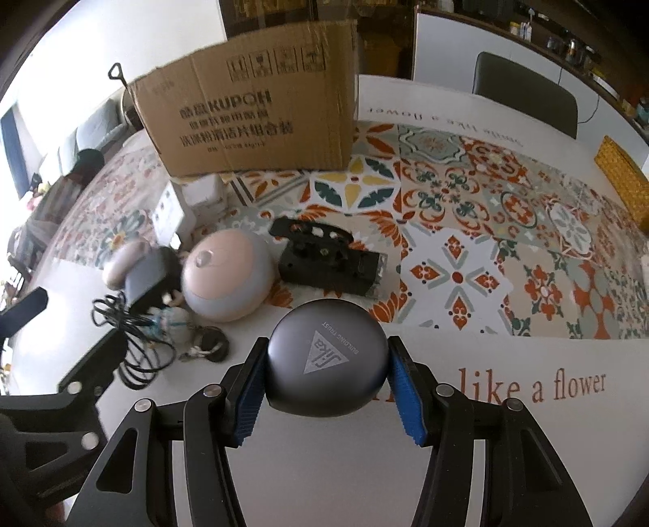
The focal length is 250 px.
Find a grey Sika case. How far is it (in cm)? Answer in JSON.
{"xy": [327, 361], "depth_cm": 9.5}
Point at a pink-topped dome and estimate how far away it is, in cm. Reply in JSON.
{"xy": [225, 280], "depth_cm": 14.8}
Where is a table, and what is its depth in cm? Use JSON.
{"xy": [325, 466], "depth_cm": 11.7}
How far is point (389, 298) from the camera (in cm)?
16.8
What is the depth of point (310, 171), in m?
0.245
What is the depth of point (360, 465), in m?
0.116
